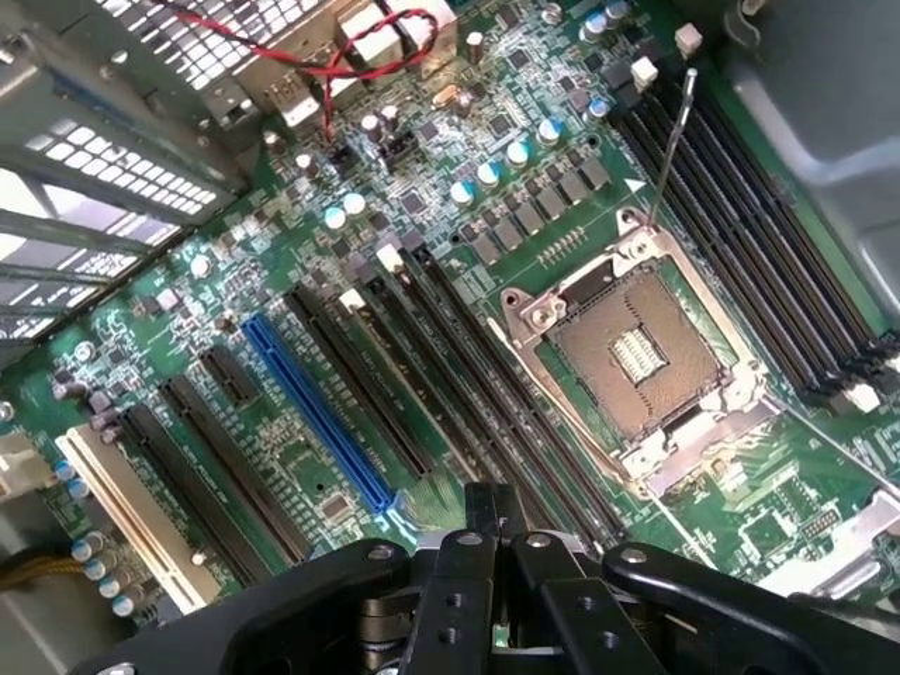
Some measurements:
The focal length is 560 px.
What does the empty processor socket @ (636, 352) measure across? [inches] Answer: Around 2 in
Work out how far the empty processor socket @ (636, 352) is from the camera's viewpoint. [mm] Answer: Around 221 mm
